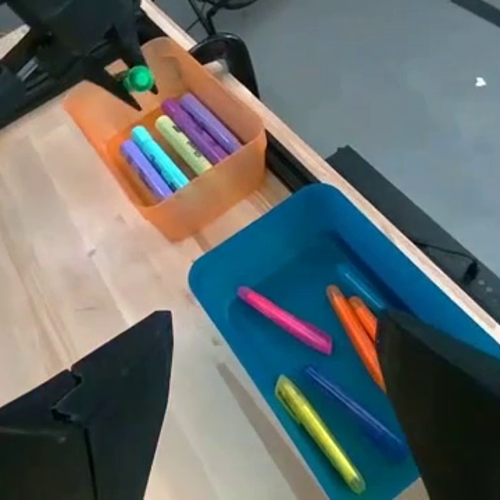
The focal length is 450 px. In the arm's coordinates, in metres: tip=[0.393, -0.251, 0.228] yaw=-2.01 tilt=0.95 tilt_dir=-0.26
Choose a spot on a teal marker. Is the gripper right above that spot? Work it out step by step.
Teal marker: pixel (156, 152)
Spot straight below the gripper: (332, 460)
Error right in the image ≈ -0.138 m
Error up in the image ≈ 0.275 m
Image right, in the arm's axes = (cos(yaw), sin(yaw)) = (cos(-2.01), sin(-2.01)) = (-0.425, -0.905)
Image up, in the arm's axes = (-sin(yaw), cos(yaw)) = (0.905, -0.425)
Move = error right · image right + error up · image up = -0.138 · (-0.425, -0.905) + 0.275 · (0.905, -0.425) = (0.308, 0.008) m
Target = tip + move = (0.393, -0.251) + (0.308, 0.008) = (0.701, -0.243) m
Distance to move = √(0.308² + 0.008²) = 0.308 m
Lined up (within 0.02 m)? 0.308 ≥ 0.02, so no
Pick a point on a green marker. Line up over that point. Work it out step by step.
Green marker: pixel (138, 77)
Spot straight below the gripper: (332, 460)
Error right in the image ≈ -0.117 m
Error up in the image ≈ 0.265 m
Image right, in the arm's axes = (cos(yaw), sin(yaw)) = (cos(-2.01), sin(-2.01)) = (-0.425, -0.905)
Image up, in the arm's axes = (-sin(yaw), cos(yaw)) = (0.905, -0.425)
Move = error right · image right + error up · image up = -0.117 · (-0.425, -0.905) + 0.265 · (0.905, -0.425) = (0.290, -0.007) m
Target = tip + move = (0.393, -0.251) + (0.290, -0.007) = (0.683, -0.258) m
Distance to move = √(0.290² + (-0.007)²) = 0.290 m
Lined up before the move (within 0.02 m)? 0.290 ≥ 0.02, so no
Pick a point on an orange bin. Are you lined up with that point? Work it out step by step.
Orange bin: pixel (104, 117)
Spot straight below the gripper: (332, 460)
Error right in the image ≈ -0.197 m
Error up in the image ≈ 0.328 m
Image right, in the arm's axes = (cos(yaw), sin(yaw)) = (cos(-2.01), sin(-2.01)) = (-0.425, -0.905)
Image up, in the arm's axes = (-sin(yaw), cos(yaw)) = (0.905, -0.425)
Move = error right · image right + error up · image up = -0.197 · (-0.425, -0.905) + 0.328 · (0.905, -0.425) = (0.381, 0.039) m
Target = tip + move = (0.393, -0.251) + (0.381, 0.039) = (0.774, -0.212) m
Distance to move = √(0.381² + 0.039²) = 0.383 m
Lined up (within 0.02 m)? 0.383 ≥ 0.02, so no
